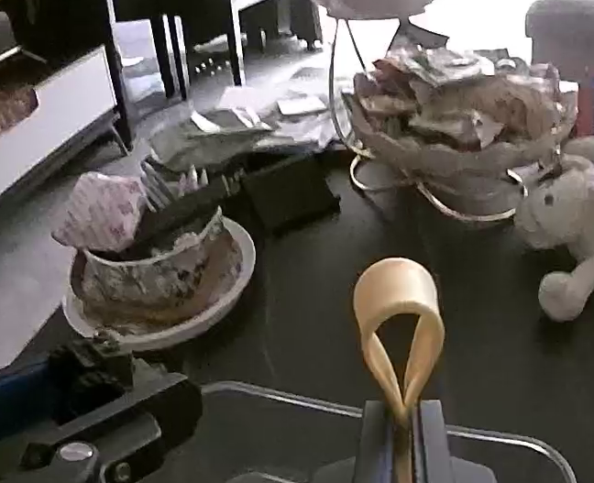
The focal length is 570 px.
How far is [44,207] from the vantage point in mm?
1703

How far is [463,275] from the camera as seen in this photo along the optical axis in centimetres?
54.2

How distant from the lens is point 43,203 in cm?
172.6

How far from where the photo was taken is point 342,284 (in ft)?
1.823

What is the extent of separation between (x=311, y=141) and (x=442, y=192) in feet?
0.629

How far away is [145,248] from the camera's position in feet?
1.800

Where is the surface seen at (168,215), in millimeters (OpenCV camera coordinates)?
(-130, -26, 557)

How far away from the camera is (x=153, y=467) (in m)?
0.122

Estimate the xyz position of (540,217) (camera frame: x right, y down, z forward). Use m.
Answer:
(0.238, -0.025, 0.517)

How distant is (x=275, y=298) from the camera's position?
0.555 metres

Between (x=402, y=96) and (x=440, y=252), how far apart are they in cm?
20.0

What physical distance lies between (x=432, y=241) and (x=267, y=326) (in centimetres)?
20.4

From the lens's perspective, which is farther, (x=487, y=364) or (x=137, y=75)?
(x=137, y=75)

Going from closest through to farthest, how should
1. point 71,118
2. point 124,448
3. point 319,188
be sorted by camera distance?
1. point 124,448
2. point 319,188
3. point 71,118

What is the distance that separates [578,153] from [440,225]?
0.577 feet

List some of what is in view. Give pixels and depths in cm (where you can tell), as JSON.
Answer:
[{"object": "yellow strap", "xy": [401, 329]}, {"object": "tray", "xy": [544, 457], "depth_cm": 26.9}]

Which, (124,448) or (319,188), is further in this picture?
(319,188)

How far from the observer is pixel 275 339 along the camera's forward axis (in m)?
0.507
